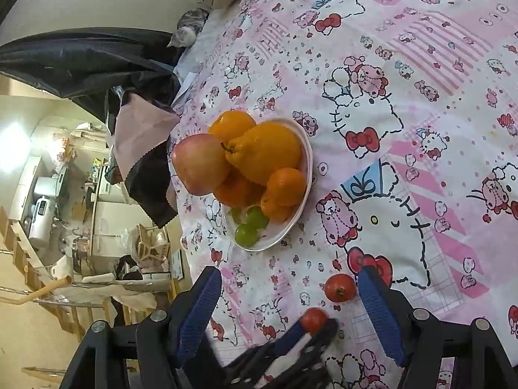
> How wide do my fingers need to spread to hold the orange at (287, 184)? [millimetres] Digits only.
45
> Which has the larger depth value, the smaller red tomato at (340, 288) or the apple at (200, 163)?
apple
